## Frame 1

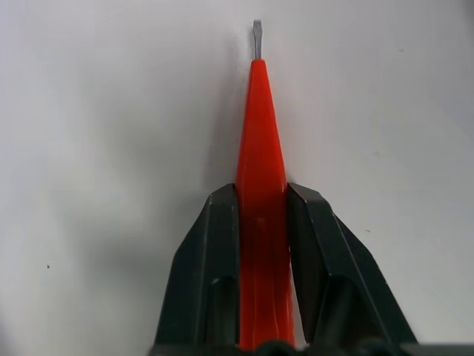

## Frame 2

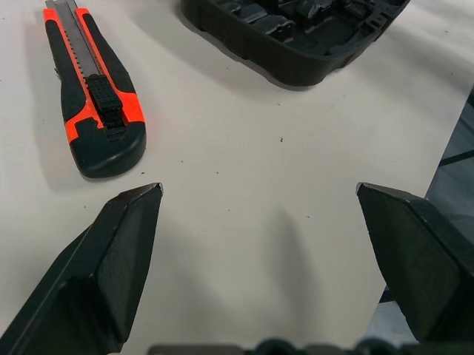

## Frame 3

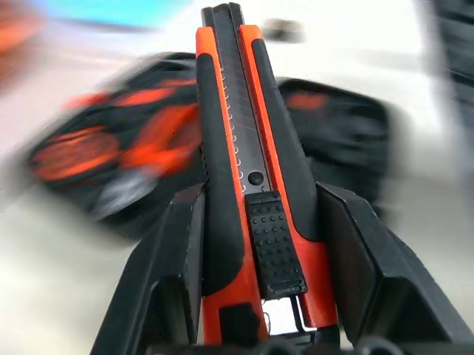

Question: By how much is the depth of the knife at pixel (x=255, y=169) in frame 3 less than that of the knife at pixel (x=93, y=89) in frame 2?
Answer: 5.2 centimetres.

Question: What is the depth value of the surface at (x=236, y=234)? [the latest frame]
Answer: 8.0 centimetres.

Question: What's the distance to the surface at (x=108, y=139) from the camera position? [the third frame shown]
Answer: 24.7 centimetres.

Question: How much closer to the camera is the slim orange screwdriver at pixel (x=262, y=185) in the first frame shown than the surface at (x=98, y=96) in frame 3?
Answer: 19.7 centimetres.

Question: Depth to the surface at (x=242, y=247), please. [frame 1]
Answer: 8.6 centimetres.

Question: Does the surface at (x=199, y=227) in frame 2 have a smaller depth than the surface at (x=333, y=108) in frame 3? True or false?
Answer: True.

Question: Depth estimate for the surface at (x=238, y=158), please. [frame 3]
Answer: 10.0 centimetres.

